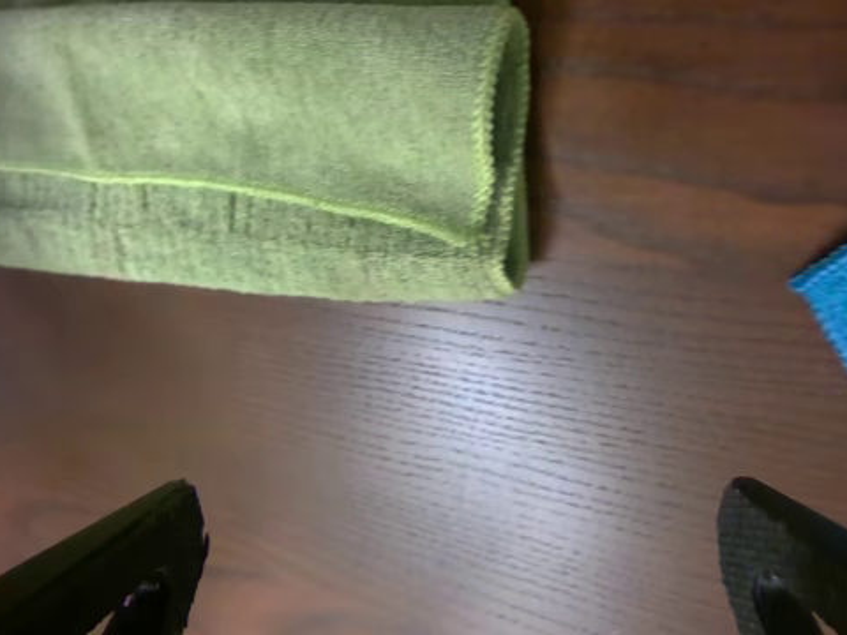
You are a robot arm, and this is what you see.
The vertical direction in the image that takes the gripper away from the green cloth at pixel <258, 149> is down.
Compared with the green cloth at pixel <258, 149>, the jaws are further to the right in the image.
